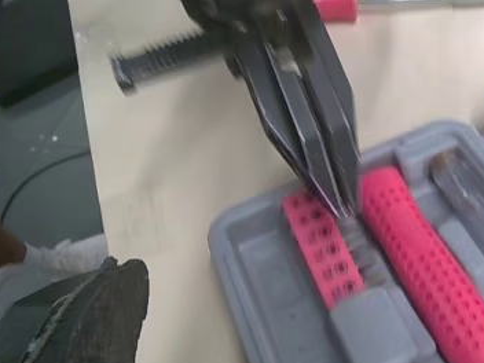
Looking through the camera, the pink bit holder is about 21.2 cm away.
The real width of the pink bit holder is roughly 1.6 cm.
